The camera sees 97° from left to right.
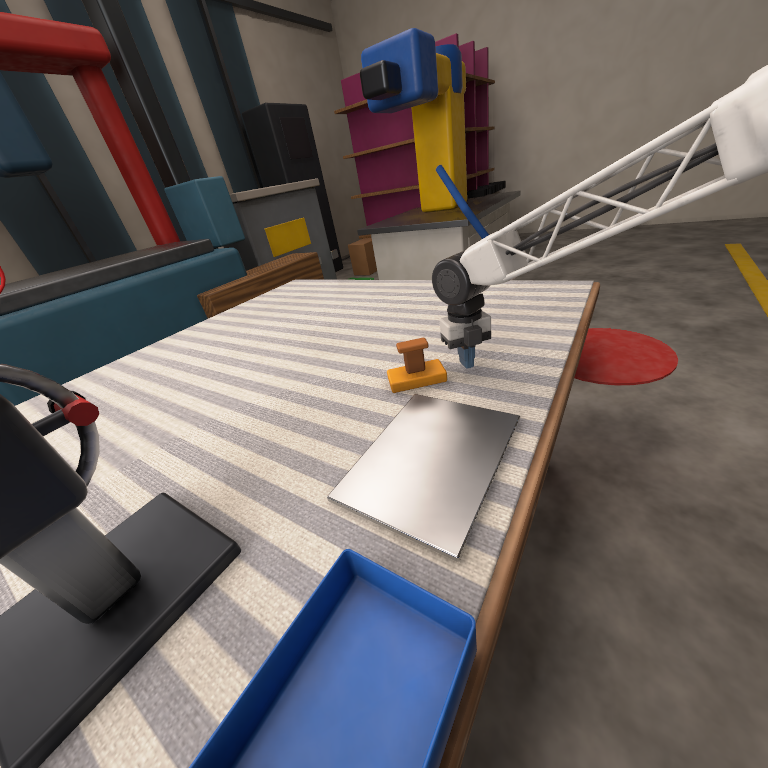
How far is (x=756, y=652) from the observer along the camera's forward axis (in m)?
0.908

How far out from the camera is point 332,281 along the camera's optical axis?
1.722 metres

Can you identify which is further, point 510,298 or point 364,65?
point 364,65

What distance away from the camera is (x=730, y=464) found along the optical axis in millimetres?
1394

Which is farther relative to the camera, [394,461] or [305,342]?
[305,342]

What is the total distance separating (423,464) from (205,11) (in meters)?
5.944

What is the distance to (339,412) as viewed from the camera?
2.413 ft

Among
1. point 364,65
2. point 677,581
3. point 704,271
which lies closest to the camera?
point 677,581

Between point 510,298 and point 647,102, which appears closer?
point 510,298

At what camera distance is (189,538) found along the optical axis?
49.3cm

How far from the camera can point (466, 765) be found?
0.826 meters

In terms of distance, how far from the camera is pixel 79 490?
0.345 m

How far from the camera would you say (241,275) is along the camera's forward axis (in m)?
2.776

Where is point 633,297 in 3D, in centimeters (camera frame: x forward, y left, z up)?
(287.9, -213.9, 74.2)

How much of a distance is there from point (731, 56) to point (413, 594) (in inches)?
249.64

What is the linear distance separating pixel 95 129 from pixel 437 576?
16.432 ft

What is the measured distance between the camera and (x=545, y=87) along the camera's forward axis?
4607 millimetres

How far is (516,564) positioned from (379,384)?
47.9 cm

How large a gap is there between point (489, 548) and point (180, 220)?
3578 mm

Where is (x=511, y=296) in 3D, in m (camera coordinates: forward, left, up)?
(1.137, -0.432, 0.296)

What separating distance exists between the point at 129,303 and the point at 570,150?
5.798 meters

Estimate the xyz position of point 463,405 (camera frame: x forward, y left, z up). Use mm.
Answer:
(664, -157, -43)

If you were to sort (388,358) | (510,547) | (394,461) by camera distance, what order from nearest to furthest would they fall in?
(510,547)
(394,461)
(388,358)
